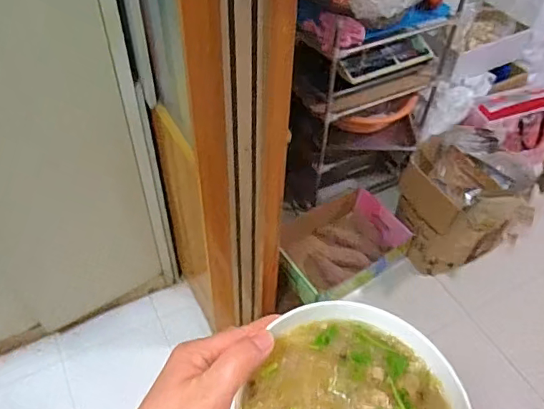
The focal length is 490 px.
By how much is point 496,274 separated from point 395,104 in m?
0.675

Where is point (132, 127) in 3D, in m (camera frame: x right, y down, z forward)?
(-0.327, -0.180, 1.140)

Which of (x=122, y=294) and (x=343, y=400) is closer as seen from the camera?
(x=343, y=400)

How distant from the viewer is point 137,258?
58.51 inches

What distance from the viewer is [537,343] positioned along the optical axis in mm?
1501

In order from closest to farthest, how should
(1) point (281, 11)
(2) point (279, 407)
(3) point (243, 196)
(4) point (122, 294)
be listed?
(2) point (279, 407) → (1) point (281, 11) → (3) point (243, 196) → (4) point (122, 294)

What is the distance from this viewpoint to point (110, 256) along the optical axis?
144.4 centimetres

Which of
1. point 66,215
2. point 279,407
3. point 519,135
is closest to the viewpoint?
point 279,407

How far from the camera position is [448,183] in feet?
5.220

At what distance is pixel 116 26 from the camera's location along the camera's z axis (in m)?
0.942

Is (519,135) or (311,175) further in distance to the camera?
(519,135)

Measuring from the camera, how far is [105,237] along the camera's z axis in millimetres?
1407

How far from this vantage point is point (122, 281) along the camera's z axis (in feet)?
4.926

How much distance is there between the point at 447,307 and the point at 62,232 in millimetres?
1231

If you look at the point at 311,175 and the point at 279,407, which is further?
the point at 311,175

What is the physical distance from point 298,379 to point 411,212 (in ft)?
4.614

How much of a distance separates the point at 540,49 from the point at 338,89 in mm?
1090

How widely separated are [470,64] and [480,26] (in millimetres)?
204

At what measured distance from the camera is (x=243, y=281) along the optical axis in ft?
4.187

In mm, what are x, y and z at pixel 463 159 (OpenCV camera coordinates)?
(607, -143, 1549)

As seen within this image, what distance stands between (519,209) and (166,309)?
3.784ft

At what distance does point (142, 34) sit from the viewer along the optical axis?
3.194ft

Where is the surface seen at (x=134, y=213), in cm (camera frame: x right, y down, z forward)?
(-38.7, 2.6, 138.0)
